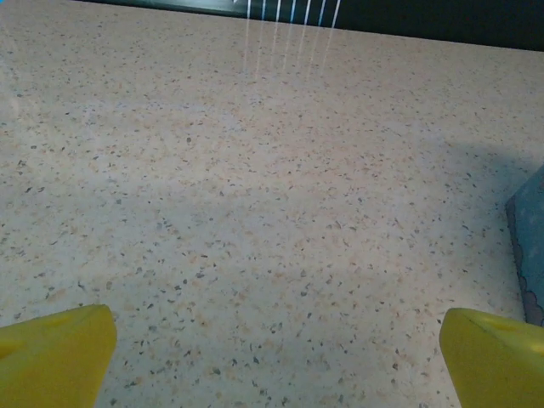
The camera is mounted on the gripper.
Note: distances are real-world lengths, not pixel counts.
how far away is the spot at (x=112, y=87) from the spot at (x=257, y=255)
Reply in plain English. Around 198 mm.
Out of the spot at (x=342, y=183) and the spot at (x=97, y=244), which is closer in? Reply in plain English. That's the spot at (x=97, y=244).
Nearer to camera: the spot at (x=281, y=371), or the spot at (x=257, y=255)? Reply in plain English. The spot at (x=281, y=371) is closer to the camera.
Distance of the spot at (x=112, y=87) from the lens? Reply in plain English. Approximately 273 mm.
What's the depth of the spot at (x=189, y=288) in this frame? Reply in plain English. 164 mm or so.
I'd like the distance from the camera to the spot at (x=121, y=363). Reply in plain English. Around 137 mm.
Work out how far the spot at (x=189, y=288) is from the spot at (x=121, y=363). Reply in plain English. Roughly 43 mm.
